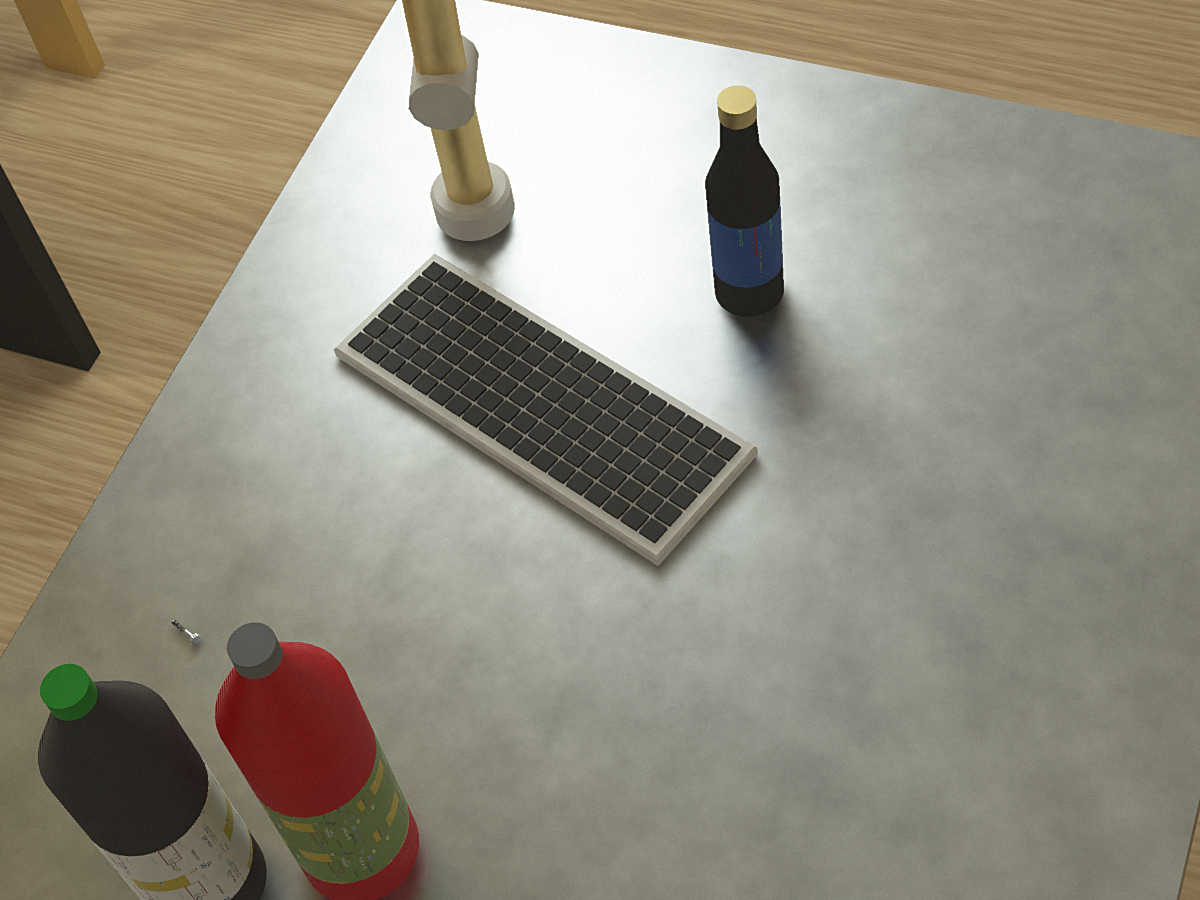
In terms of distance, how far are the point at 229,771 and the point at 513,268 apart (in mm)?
515

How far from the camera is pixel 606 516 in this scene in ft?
4.993

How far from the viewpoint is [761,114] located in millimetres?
1766

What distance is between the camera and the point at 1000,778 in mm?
1378

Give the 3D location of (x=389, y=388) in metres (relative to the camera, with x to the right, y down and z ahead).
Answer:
(-0.179, -0.052, 1.626)

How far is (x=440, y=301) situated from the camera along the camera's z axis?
1.661 meters

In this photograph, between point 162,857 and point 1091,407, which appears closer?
point 162,857

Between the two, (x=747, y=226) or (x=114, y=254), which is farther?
(x=114, y=254)

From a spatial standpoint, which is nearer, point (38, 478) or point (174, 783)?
point (174, 783)

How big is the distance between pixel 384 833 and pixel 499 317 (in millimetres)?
502

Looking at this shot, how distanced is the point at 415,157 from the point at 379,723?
58.1 centimetres

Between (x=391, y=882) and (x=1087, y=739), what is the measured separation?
0.512m

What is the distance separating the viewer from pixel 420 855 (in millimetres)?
1392

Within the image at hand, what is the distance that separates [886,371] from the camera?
1.589 m

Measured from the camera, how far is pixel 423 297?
166.6 centimetres

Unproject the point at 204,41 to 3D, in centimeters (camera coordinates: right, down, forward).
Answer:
(-63.6, -65.7, 307.8)

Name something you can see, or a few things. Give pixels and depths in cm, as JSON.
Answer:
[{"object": "bottle", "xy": [144, 791], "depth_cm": 118.8}]

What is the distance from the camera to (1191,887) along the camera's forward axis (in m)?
2.135
